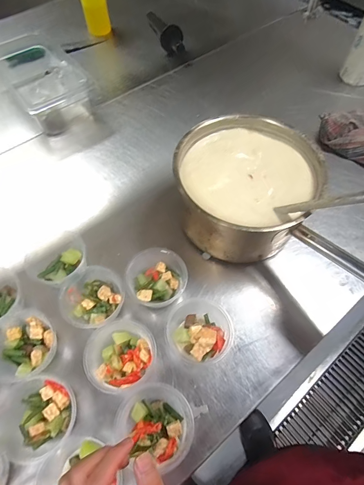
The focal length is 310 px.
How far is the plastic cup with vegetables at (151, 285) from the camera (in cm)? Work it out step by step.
Edges: (125, 278), (188, 278)
Actual size ~ 10.8 cm
Size in the image = 188 - 125 = 63 px
Distance = focal length * actual size / size in the image = 310 * 10.8 / 63 = 53.1 cm
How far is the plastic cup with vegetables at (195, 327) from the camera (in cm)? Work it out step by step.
Edges: (165, 330), (233, 330)
Actual size ~ 10.8 cm
Size in the image = 233 - 165 = 68 px
Distance = focal length * actual size / size in the image = 310 * 10.8 / 68 = 49.2 cm
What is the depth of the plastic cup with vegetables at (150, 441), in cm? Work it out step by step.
Edges: (161, 382), (161, 474)
Actual size ~ 13.0 cm
Size in the image = 474 - 382 = 92 px
Distance = focal length * actual size / size in the image = 310 * 13.0 / 92 = 43.8 cm
